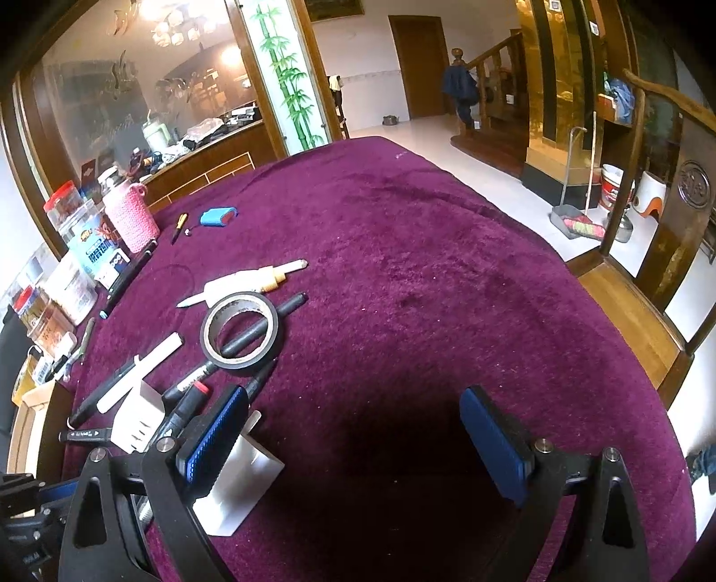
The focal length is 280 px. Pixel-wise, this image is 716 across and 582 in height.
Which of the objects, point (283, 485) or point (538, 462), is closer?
point (538, 462)

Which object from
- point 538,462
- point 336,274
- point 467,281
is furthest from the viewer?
point 336,274

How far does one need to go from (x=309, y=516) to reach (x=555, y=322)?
0.584 feet

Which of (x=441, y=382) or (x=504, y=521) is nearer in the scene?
(x=504, y=521)

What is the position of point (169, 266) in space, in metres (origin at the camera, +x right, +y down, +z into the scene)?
(-0.264, -0.060, 0.327)

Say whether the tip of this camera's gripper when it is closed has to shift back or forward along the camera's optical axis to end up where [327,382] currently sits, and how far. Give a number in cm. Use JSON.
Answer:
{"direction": "forward", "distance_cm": 2.9}

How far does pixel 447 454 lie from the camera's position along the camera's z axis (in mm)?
114

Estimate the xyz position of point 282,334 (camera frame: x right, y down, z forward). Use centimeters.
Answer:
(-4.8, 1.8, 18.0)

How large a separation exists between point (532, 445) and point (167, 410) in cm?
21.0

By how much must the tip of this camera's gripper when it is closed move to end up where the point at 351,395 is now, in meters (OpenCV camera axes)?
(-0.002, 0.012, 0.020)

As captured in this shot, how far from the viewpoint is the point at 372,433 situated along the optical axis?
0.131 metres

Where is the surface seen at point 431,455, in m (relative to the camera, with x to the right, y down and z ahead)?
(0.038, 0.071, 0.116)

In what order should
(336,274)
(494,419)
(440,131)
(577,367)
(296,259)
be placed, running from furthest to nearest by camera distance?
(440,131)
(296,259)
(336,274)
(577,367)
(494,419)

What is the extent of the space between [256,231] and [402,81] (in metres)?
4.674

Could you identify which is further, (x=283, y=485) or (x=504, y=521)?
(x=283, y=485)

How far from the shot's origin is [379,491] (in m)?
0.109

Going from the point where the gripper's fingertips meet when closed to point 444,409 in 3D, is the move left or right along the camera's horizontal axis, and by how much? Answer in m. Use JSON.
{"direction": "right", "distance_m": 0.046}

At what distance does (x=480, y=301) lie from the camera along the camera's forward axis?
0.559 ft

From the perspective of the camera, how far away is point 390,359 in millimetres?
159

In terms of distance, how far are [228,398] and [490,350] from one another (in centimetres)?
13.8

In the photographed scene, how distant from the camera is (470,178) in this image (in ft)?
6.159

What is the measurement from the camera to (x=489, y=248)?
0.194 m

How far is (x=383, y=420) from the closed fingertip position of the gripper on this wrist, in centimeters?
2.7

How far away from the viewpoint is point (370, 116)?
3573 millimetres

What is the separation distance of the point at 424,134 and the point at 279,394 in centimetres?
377.6

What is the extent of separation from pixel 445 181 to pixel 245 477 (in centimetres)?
33.3

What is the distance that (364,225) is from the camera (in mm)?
266
